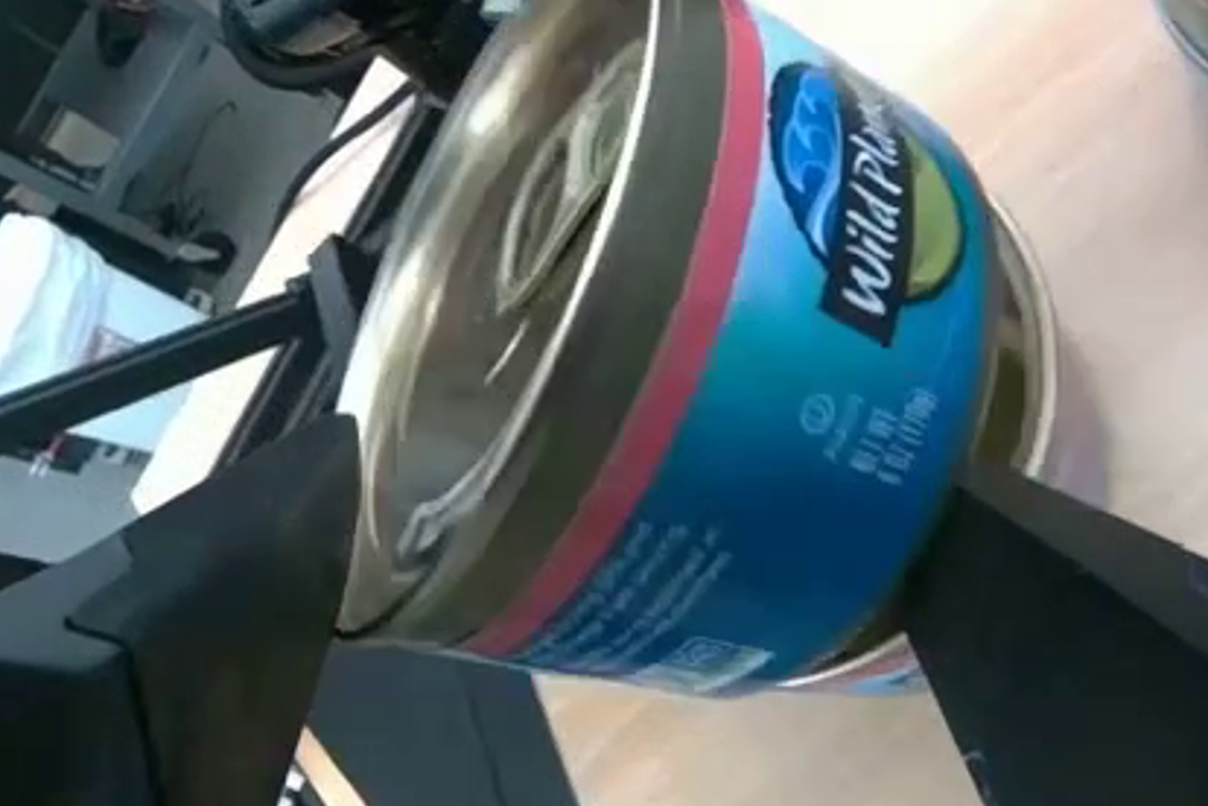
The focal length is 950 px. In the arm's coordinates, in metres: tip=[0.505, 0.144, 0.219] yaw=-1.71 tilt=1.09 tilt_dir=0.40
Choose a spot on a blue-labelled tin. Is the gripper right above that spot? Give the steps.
Blue-labelled tin: pixel (692, 305)
Going straight down, the gripper lands at: (911, 558)
Gap right in the picture: about 0.027 m (measured in the arm's xy plane; from this camera angle, the point appears left of the landing spot)
Gap up in the picture: about -0.001 m
Picture right, in the arm's axes = (cos(yaw), sin(yaw)) = (cos(-1.71), sin(-1.71)) = (-0.139, -0.990)
Picture up, in the arm's axes = (-sin(yaw), cos(yaw)) = (0.990, -0.139)
Move = gap right * picture right + gap up * picture up = 0.027 * (-0.139, -0.990) + (-0.001) * (0.990, -0.139) = (-0.005, -0.027) m
New position = tip + move = (0.505, 0.144) + (-0.005, -0.027) = (0.500, 0.117) m
Distance to move = sqrt((-0.005)^2 + (-0.027)^2) = 0.027 m
Lined up (within 0.02 m)? 0.027 >= 0.02, so no
